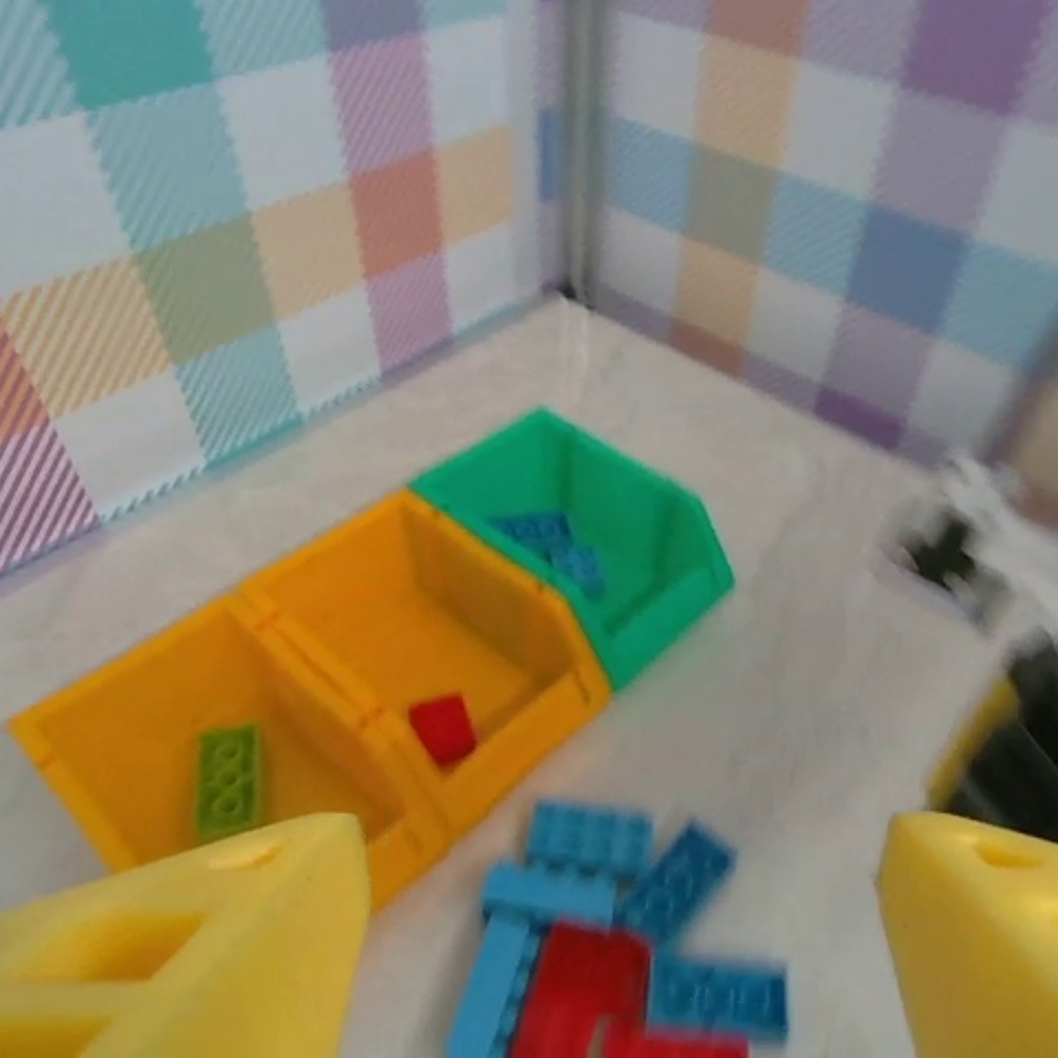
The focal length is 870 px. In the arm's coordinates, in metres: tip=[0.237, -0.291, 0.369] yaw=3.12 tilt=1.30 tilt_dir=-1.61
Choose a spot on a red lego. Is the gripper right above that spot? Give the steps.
Red lego: at (441, 721)
Spot straight below the gripper: below the image
Error right in the image ≈ -0.078 m
Error up in the image ≈ 0.246 m
Image right, in the arm's axes = (cos(yaw), sin(yaw)) = (cos(3.12), sin(3.12)) = (-1.000, 0.022)
Image up, in the arm's axes = (-sin(yaw), cos(yaw)) = (-0.022, -1.000)
Move = error right × image right + error up × image up = -0.078 × (-1.000, 0.022) + 0.246 × (-0.022, -1.000) = (0.073, -0.248) m
New position = tip + move = (0.237, -0.291) + (0.073, -0.248) = (0.310, -0.539) m
Length of the move = √(0.073² + (-0.248)²) = 0.259 m
Lined up (within 0.02 m)? 0.259 ≥ 0.02, so no
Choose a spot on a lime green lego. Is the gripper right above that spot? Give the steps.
Lime green lego: at (230, 750)
Spot straight below the gripper: below the image
Error right in the image ≈ -0.190 m
Error up in the image ≈ 0.225 m
Image right, in the arm's axes = (cos(yaw), sin(yaw)) = (cos(3.12), sin(3.12)) = (-1.000, 0.022)
Image up, in the arm's axes = (-sin(yaw), cos(yaw)) = (-0.022, -1.000)
Move = error right × image right + error up × image up = -0.190 × (-1.000, 0.022) + 0.225 × (-0.022, -1.000) = (0.185, -0.229) m
New position = tip + move = (0.237, -0.291) + (0.185, -0.229) = (0.422, -0.520) m
Length of the move = √(0.185² + (-0.229)²) = 0.294 m
Lined up (within 0.02 m)? 0.294 ≥ 0.02, so no
